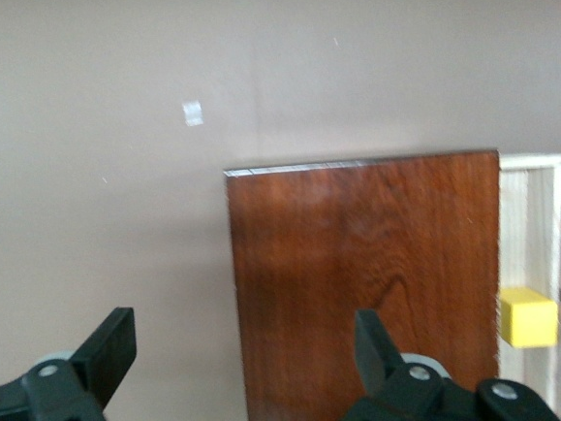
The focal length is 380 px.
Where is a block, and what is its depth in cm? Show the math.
Position in the image: (529, 326)
Edge pixels: (529, 288), (529, 346)
Apparent span = 346 - 288 = 58 px
Actual span ≈ 6.4 cm
Distance = focal length · actual span / apparent span = 380 · 6.4 / 58 = 41.9 cm
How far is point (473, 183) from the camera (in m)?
0.347
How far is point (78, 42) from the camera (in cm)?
54.1
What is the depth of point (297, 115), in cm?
54.9
